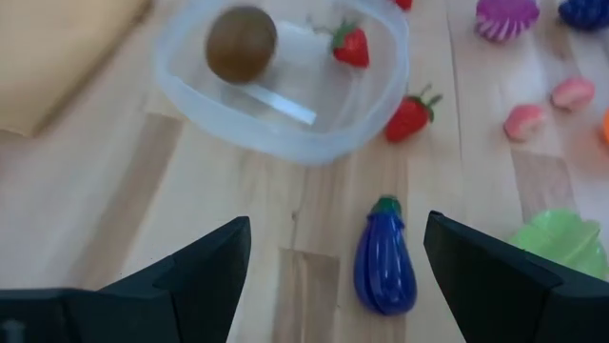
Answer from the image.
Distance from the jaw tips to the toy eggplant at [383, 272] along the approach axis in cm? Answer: 4.4 centimeters from the fingertips.
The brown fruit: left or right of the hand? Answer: Left, judging by the image.
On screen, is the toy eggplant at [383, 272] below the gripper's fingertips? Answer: Yes.
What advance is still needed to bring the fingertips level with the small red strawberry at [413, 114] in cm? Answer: 13.3 centimeters or so.
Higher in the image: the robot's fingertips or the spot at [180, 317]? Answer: The robot's fingertips are higher in the image.
